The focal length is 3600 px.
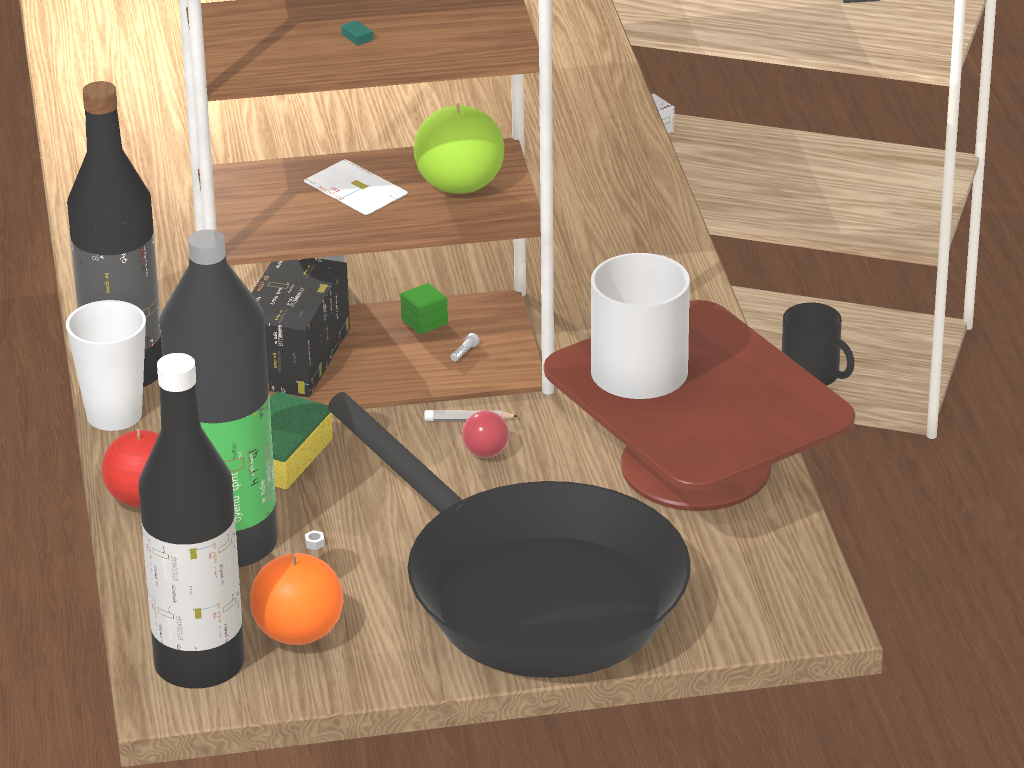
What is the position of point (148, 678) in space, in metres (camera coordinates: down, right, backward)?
(0.246, -0.303, -3.004)

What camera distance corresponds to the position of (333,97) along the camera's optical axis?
379.3 centimetres

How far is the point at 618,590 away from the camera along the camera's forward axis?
308.8 cm

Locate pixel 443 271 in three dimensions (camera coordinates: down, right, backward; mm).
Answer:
(-110, -67, -3513)

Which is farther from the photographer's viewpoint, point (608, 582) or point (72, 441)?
point (72, 441)

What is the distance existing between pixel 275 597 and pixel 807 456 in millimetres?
1709

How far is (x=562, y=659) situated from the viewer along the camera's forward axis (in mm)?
2965

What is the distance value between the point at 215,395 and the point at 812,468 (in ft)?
5.532

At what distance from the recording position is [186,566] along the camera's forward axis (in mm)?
2919

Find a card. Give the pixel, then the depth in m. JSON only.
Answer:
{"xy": [355, 187], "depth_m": 3.307}

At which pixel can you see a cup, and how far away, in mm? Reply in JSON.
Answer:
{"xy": [109, 361], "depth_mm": 3245}

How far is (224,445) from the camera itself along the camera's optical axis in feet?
10.011

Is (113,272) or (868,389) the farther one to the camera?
(868,389)

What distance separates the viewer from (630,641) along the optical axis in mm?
2979

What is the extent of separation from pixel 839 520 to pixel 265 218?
141.4 cm

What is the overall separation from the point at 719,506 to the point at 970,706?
1.099 meters

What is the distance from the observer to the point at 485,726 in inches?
164.26

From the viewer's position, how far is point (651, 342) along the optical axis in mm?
3146

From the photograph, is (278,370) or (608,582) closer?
(608,582)
